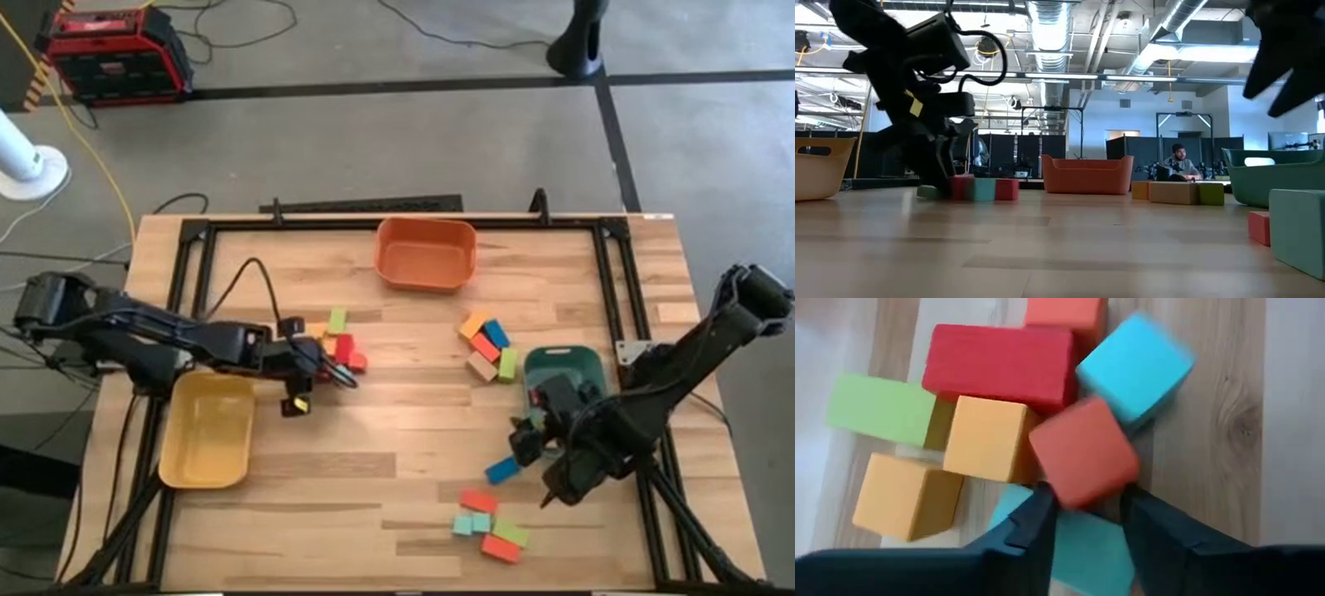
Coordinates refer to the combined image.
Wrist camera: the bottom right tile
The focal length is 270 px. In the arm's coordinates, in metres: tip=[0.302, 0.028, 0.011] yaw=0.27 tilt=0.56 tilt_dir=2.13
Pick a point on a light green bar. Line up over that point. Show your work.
Light green bar: at (879, 409)
Where the gripper would land: (1087, 495)
Gap right in the image: about -0.086 m
Gap up in the image: about 0.037 m
Image right, in the arm's axes = (cos(yaw), sin(yaw)) = (cos(0.27), sin(0.27)) = (0.964, 0.267)
Image up, in the arm's axes = (-sin(yaw), cos(yaw)) = (-0.267, 0.964)
Move = gap right * image right + gap up * image up = -0.086 * (0.964, 0.267) + 0.037 * (-0.267, 0.964) = (-0.093, 0.013) m
Goal = tip + move = (0.302, 0.028) + (-0.093, 0.013) = (0.209, 0.041) m
Distance to move = sqrt((-0.093)^2 + 0.013^2) = 0.094 m
Already lined up (within 0.02 m)? 0.094 >= 0.02, so no
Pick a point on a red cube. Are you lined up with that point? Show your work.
Red cube: at (1085, 453)
Where the gripper would land: (1087, 495)
Gap right in the image: about 0.003 m
Gap up in the image: about 0.013 m
Image right, in the arm's axes = (cos(yaw), sin(yaw)) = (cos(0.27), sin(0.27)) = (0.964, 0.267)
Image up, in the arm's axes = (-sin(yaw), cos(yaw)) = (-0.267, 0.964)
Move = gap right * image right + gap up * image up = 0.003 * (0.964, 0.267) + 0.013 * (-0.267, 0.964) = (-0.001, 0.013) m
Goal = tip + move = (0.302, 0.028) + (-0.001, 0.013) = (0.301, 0.041) m
Distance to move = sqrt((-0.001)^2 + 0.013^2) = 0.013 m
Lined up (within 0.02 m)? 0.013 < 0.02, so yes
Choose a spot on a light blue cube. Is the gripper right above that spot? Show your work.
Light blue cube: at (1136, 368)
Where the gripper would land: (1087, 495)
Gap right in the image: about 0.020 m
Gap up in the image: about 0.041 m
Image right, in the arm's axes = (cos(yaw), sin(yaw)) = (cos(0.27), sin(0.27)) = (0.964, 0.267)
Image up, in the arm's axes = (-sin(yaw), cos(yaw)) = (-0.267, 0.964)
Move = gap right * image right + gap up * image up = 0.020 * (0.964, 0.267) + 0.041 * (-0.267, 0.964) = (0.008, 0.045) m
Goal = tip + move = (0.302, 0.028) + (0.008, 0.045) = (0.310, 0.073) m
Distance to move = sqrt(0.008^2 + 0.045^2) = 0.046 m
Lined up (within 0.02 m)? 0.046 >= 0.02, so no
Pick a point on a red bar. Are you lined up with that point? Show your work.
Red bar: at (1002, 363)
Where the gripper would land: (1087, 495)
Gap right in the image: about -0.026 m
Gap up in the image: about 0.047 m
Image right, in the arm's axes = (cos(yaw), sin(yaw)) = (cos(0.27), sin(0.27)) = (0.964, 0.267)
Image up, in the arm's axes = (-sin(yaw), cos(yaw)) = (-0.267, 0.964)
Move = gap right * image right + gap up * image up = -0.026 * (0.964, 0.267) + 0.047 * (-0.267, 0.964) = (-0.038, 0.038) m
Goal = tip + move = (0.302, 0.028) + (-0.038, 0.038) = (0.264, 0.066) m
Distance to move = sqrt((-0.038)^2 + 0.038^2) = 0.054 m
Lined up (within 0.02 m)? 0.054 >= 0.02, so no
